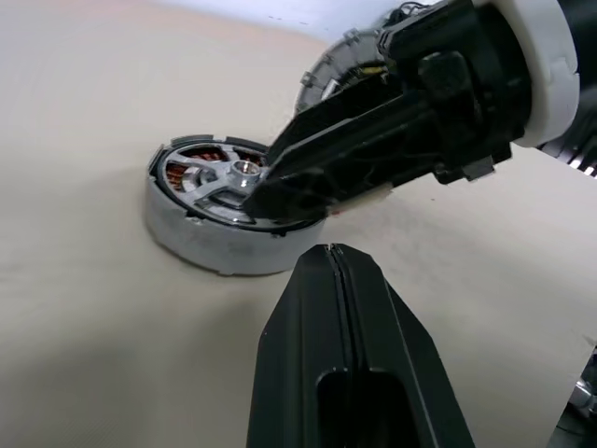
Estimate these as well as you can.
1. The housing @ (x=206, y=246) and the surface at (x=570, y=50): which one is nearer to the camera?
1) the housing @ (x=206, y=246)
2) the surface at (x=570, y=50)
2)
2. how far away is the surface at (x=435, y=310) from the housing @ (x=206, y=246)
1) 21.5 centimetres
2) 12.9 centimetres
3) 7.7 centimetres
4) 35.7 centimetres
2)
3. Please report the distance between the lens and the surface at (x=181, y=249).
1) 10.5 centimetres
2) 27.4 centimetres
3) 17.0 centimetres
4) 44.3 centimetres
3)
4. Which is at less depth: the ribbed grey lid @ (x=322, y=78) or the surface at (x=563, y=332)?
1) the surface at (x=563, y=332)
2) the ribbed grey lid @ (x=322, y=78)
2)
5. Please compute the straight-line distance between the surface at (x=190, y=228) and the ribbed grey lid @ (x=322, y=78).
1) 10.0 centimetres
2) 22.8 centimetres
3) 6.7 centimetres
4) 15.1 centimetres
1)
